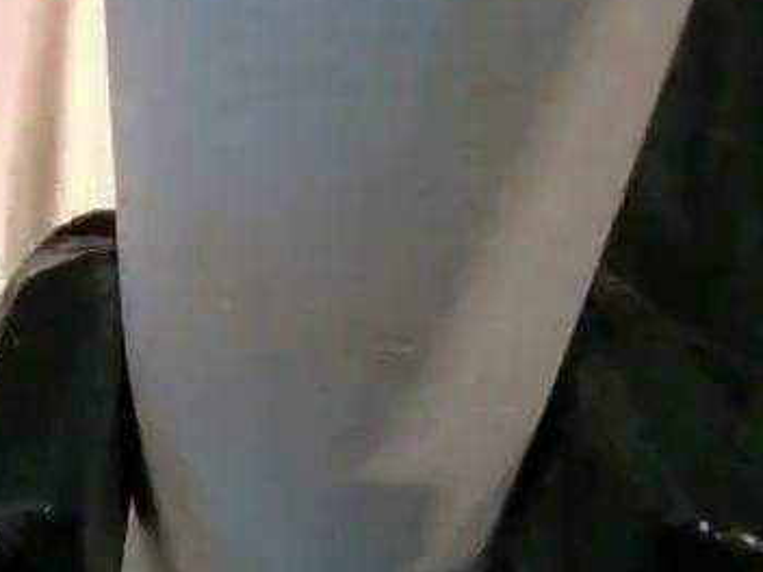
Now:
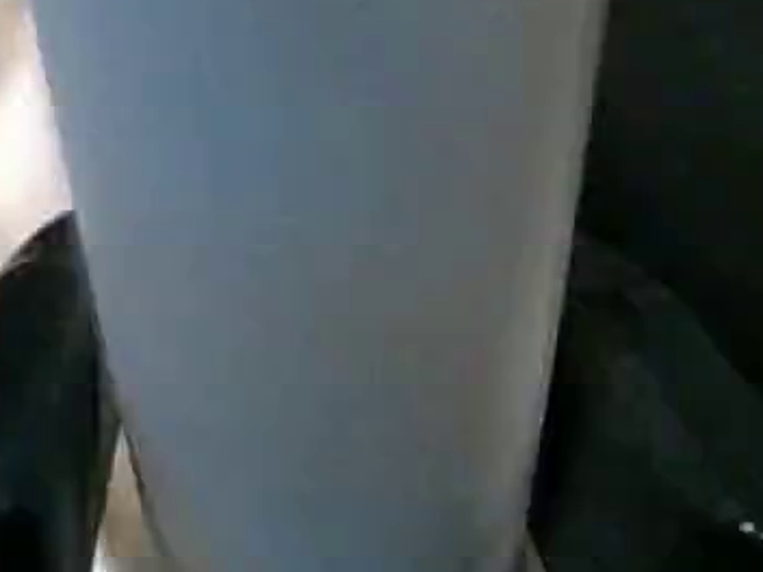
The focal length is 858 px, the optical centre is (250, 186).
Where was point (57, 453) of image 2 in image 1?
on the gripper
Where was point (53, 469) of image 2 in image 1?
on the gripper
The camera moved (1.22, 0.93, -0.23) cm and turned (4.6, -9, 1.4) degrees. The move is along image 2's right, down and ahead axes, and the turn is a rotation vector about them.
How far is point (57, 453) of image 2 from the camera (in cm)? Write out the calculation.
Match in image 1: it moves with the camera, so can't triangulate
Depth ≈ 6.4 cm
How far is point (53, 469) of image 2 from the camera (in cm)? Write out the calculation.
Match in image 1: it moves with the camera, so can't triangulate
Depth ≈ 6.3 cm
